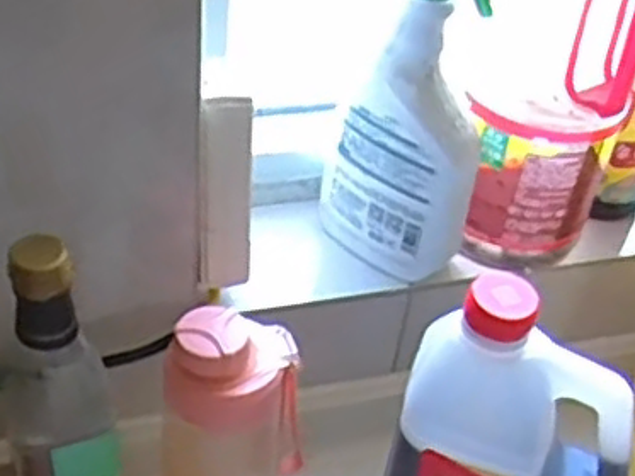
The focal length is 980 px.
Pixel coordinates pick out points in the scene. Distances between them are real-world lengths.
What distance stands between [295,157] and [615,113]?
9.09 inches

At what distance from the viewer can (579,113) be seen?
624 mm

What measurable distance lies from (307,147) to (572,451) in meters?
0.280

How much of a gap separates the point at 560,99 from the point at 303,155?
19.6 cm

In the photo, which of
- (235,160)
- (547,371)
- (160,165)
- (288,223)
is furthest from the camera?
(288,223)

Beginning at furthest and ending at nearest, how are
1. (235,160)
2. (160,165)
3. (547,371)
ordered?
(160,165), (235,160), (547,371)

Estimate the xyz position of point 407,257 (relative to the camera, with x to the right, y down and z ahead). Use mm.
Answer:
(62, 14, 669)

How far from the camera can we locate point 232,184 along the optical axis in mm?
573

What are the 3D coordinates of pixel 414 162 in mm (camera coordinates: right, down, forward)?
(62, -48, 625)

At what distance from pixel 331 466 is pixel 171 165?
26.2 cm

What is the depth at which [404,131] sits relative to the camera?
0.616 m

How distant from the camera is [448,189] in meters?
0.632

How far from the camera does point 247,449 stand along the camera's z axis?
57.4 cm

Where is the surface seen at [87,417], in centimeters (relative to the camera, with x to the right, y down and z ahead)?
(-13.9, 10.9, 58.9)

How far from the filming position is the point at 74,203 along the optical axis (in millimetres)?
615

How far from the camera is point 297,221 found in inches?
28.87

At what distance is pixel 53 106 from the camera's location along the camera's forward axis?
0.597 meters

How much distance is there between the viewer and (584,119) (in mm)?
626

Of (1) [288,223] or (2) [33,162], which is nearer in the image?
(2) [33,162]

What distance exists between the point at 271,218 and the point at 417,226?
0.431 ft

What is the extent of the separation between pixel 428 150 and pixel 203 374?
0.202 meters

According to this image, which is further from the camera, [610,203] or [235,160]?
[610,203]

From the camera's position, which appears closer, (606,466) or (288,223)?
(606,466)
